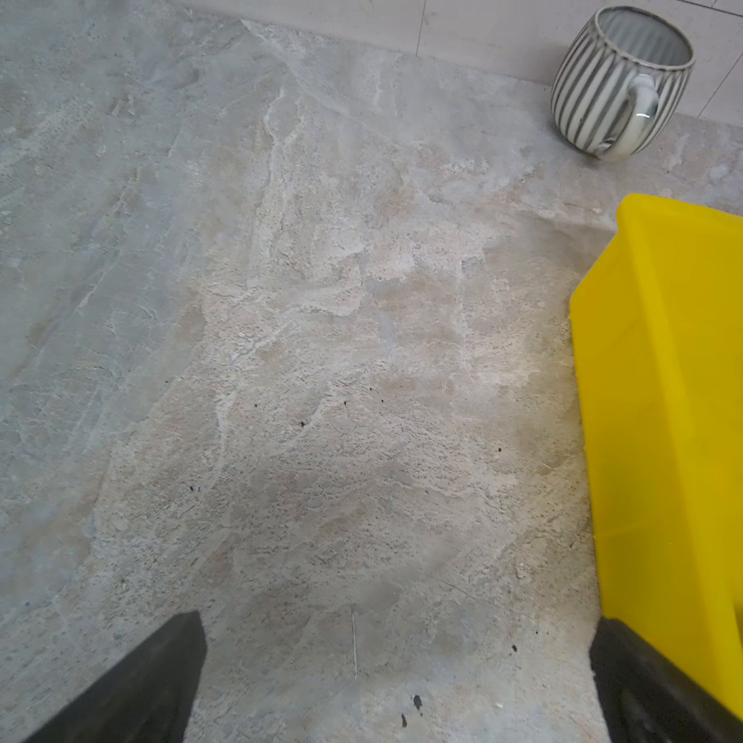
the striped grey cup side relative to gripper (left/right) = Right
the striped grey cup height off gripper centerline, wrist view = Up 0.131 m
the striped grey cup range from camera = 0.299 m
